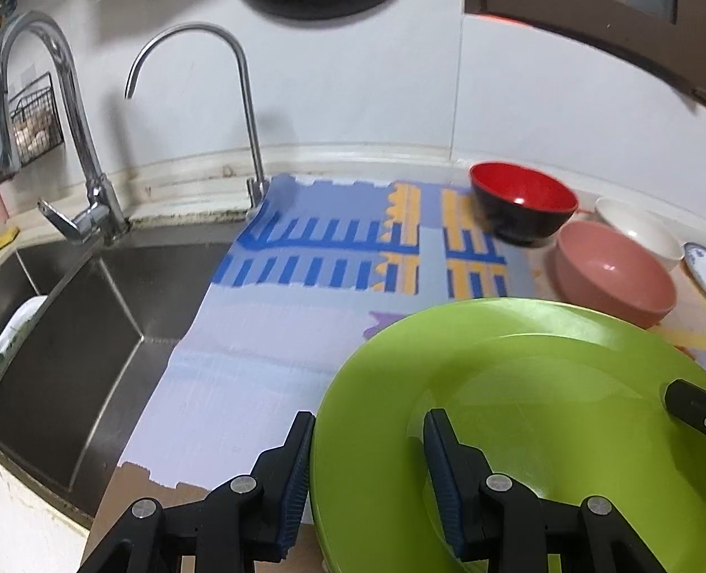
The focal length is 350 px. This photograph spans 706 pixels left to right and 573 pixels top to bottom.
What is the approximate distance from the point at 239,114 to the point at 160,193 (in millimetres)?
186

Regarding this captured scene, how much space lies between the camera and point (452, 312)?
0.545 ft

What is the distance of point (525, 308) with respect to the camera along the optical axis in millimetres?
171

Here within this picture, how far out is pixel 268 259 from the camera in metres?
0.325

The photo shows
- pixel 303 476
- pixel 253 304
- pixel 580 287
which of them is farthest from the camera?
pixel 253 304

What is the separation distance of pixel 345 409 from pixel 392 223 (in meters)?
0.278

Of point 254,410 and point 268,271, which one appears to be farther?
point 268,271

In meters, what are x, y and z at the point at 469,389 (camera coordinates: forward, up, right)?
(0.141, -0.045, 0.051)

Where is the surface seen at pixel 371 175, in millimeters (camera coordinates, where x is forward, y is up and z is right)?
(425, 143, 22)

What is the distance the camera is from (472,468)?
7.9 centimetres

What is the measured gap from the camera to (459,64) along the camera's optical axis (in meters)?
0.329

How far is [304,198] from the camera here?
1.346 feet

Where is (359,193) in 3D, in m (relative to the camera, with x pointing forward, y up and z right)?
(0.409, 0.114, 0.007)

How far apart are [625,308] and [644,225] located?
0.240 metres

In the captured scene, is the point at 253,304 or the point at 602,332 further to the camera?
the point at 253,304

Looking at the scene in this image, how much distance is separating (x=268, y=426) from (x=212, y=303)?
13.9 cm

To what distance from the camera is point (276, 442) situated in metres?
0.183

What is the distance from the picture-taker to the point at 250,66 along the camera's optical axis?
14.18 inches

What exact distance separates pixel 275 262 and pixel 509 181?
275 mm

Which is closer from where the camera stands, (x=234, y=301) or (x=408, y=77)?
(x=234, y=301)

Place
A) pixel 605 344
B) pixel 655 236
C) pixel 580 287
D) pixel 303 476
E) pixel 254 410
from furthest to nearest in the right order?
1. pixel 655 236
2. pixel 580 287
3. pixel 254 410
4. pixel 605 344
5. pixel 303 476

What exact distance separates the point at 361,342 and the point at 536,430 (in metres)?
0.138

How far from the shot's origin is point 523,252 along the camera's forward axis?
0.326 meters
